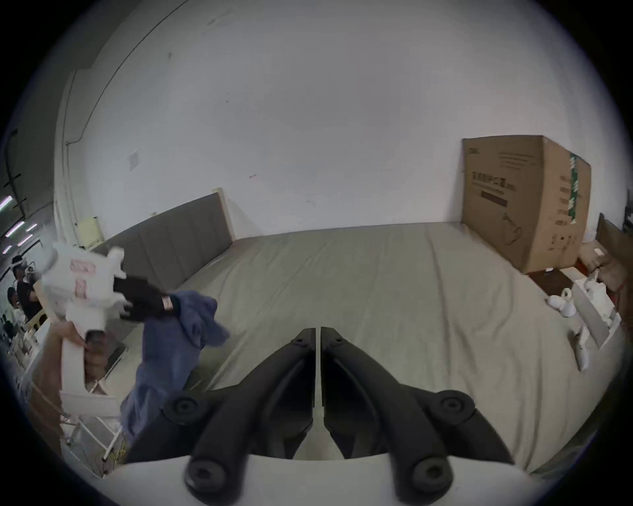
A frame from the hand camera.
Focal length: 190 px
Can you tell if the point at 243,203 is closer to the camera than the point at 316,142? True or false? false
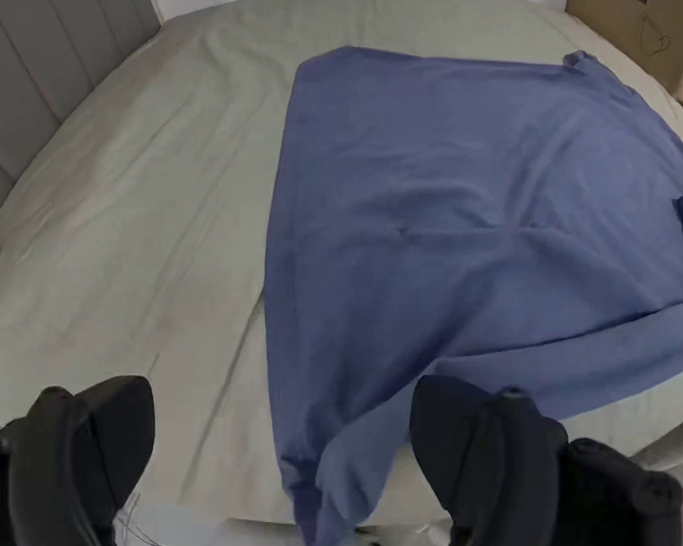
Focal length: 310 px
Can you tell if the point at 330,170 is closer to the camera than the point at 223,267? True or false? false
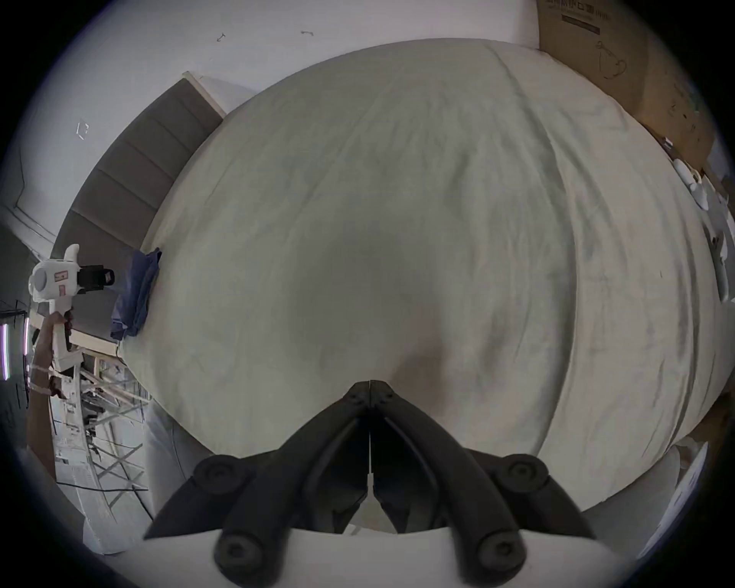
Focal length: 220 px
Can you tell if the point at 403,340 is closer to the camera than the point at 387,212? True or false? true
